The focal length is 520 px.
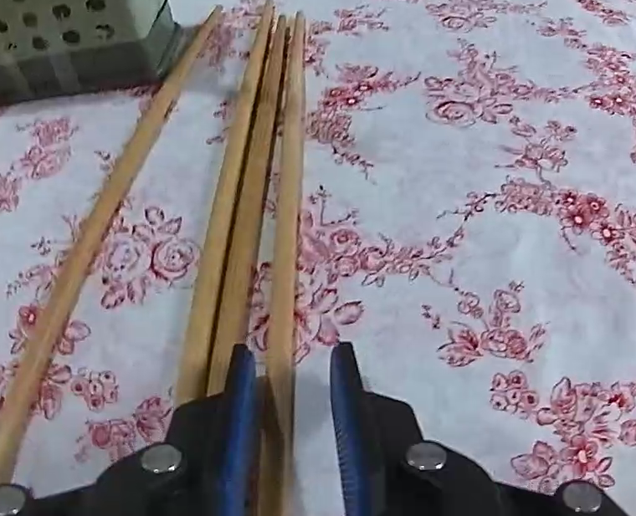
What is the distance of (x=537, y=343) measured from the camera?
0.14m

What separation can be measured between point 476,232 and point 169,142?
12.2cm

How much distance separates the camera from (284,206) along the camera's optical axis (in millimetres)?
168

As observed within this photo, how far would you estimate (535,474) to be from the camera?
11.5cm

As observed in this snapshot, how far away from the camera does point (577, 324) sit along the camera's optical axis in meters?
0.14

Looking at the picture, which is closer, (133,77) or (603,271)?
(603,271)

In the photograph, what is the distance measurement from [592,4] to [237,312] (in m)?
0.29

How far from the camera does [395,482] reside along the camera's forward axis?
7.4 cm

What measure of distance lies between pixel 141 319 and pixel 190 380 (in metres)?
0.03

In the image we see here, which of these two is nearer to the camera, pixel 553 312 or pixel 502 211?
pixel 553 312

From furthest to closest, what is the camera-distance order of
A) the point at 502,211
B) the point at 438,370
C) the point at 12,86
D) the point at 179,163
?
the point at 12,86
the point at 179,163
the point at 502,211
the point at 438,370

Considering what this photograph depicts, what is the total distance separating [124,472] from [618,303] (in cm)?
14.4

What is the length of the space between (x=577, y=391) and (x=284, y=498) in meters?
0.08

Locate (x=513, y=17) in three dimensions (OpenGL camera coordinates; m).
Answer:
(0.110, 0.132, -0.249)

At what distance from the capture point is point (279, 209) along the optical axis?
0.17 metres

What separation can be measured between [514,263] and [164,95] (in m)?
0.15

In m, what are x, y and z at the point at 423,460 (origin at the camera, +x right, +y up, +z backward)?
(0.017, -0.032, -0.077)

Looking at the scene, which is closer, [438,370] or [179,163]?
[438,370]

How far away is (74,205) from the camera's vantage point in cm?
17.8

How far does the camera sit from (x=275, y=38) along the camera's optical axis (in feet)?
0.77

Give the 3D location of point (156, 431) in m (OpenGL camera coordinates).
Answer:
(-0.043, -0.047, -0.127)

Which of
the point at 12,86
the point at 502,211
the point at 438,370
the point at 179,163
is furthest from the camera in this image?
the point at 12,86

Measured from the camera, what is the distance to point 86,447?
0.408 ft
